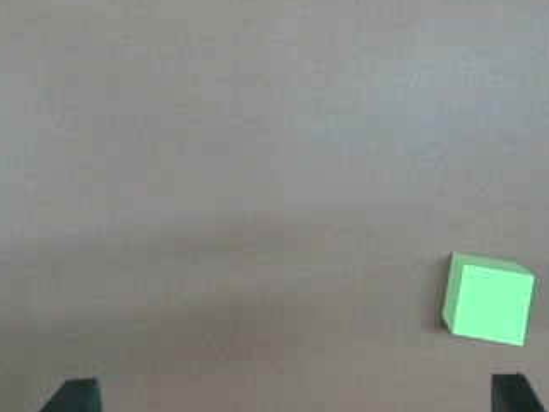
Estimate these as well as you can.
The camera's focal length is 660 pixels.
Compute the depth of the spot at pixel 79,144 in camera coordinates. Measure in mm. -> 632 mm.
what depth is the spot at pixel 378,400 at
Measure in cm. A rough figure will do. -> The camera is 62 cm from the spot at pixel 378,400.
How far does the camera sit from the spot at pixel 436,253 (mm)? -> Its depth is about 606 mm.
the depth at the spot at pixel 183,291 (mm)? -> It's about 634 mm away.
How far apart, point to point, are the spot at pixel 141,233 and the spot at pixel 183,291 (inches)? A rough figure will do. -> roughly 3 in
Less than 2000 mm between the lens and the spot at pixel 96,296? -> Yes
